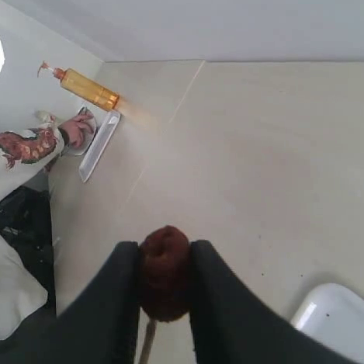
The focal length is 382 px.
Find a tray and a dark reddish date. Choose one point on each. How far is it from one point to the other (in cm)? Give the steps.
Tray: at (355, 326), depth ≈ 31.0 cm
Dark reddish date: at (165, 274), depth ≈ 10.2 cm
Difference across the image ≈ 18.6 cm
Depth difference = 31.0 − 10.2 = 20.8 cm
Straight-line distance = √(difference across the image² + depth difference²) = √(18.6² + 20.8²) = 27.9 cm
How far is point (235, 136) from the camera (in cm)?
57.5
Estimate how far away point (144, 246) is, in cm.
11.0
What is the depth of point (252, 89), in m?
0.591
